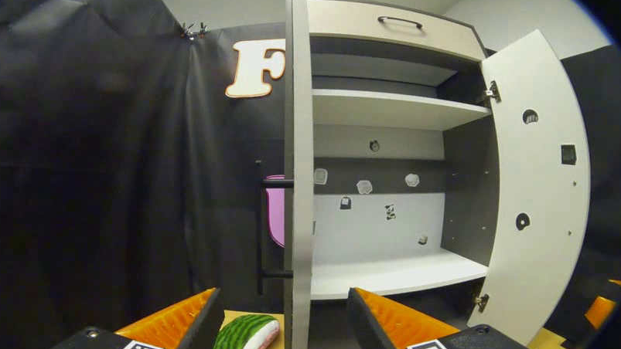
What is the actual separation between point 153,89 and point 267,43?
184 millimetres

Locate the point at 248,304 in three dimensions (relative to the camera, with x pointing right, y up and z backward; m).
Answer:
(-0.090, -0.225, -0.319)

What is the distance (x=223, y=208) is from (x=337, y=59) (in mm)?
256

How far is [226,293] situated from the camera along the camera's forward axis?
0.316 m

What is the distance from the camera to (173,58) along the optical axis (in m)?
0.279

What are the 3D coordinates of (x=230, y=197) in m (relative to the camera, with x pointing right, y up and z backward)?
(-0.108, -0.035, -0.319)

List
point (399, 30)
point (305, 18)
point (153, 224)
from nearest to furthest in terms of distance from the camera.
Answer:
point (305, 18) < point (399, 30) < point (153, 224)

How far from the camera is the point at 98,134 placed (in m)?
0.176

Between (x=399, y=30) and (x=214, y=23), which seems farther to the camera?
(x=214, y=23)

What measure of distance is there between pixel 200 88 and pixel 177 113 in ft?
0.189

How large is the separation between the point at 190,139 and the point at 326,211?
216 millimetres

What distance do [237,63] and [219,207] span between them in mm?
242

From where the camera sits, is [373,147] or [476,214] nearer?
[476,214]

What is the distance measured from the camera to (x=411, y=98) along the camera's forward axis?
0.191m

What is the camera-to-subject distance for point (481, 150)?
0.219 meters

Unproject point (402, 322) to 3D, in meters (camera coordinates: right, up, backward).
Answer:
(0.048, -0.081, -0.095)

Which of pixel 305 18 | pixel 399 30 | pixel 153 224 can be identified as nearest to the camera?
pixel 305 18

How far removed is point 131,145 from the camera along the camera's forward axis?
0.221 metres

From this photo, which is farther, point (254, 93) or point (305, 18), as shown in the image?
point (254, 93)

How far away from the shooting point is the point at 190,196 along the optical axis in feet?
1.017

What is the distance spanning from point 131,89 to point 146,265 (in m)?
0.242

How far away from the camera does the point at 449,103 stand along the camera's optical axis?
0.631 feet

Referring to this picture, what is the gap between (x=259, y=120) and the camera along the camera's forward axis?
12.76 inches
